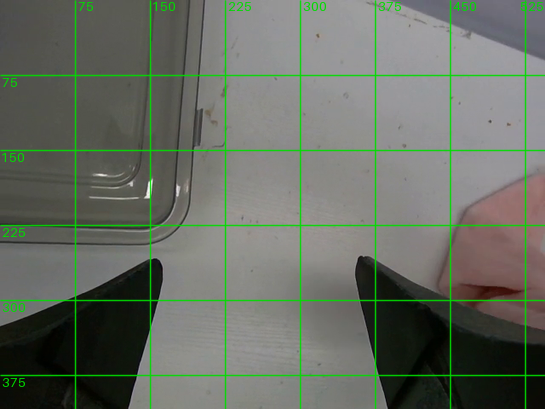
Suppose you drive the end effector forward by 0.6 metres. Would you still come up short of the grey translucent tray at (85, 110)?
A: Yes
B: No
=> B
